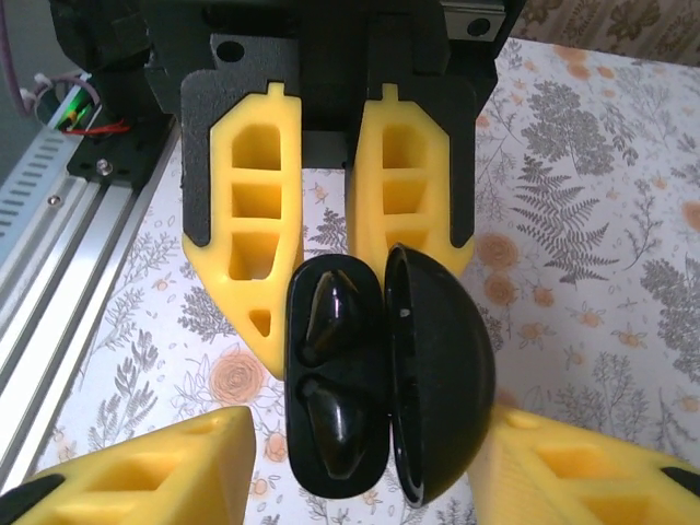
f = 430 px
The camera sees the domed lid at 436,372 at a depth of 2.8 in.
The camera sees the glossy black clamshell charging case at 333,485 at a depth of 3.2 in.
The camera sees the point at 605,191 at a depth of 17.7 in.
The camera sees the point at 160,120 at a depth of 16.7 in.
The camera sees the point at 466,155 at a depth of 3.8 in.
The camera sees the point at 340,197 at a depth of 16.1 in.
